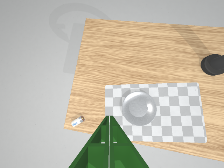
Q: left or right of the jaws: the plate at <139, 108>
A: right
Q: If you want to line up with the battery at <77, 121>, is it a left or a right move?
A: left
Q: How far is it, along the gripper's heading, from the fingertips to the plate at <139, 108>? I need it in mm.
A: 241 millimeters
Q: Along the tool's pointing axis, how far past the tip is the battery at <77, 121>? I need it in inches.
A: 9.4 inches
